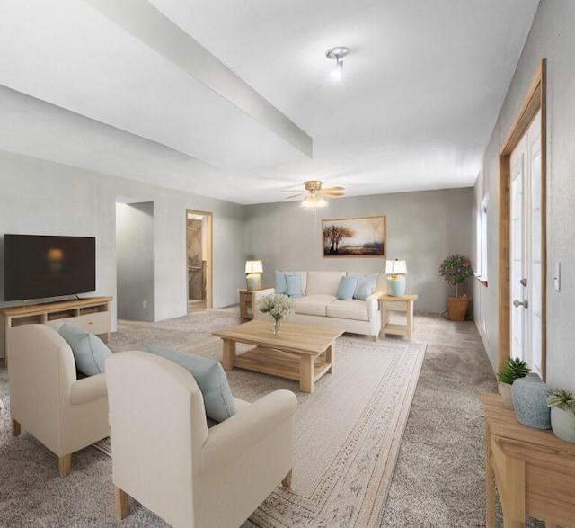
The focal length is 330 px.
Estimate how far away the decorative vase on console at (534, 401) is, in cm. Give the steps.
Opposite edges: (531, 373), (531, 428)
True size: about 19.4 cm
Size in the image = 428 - 373 = 55 px
Distance = focal length * true size / size in the image = 330 * 19.4 / 55 = 116.4 cm
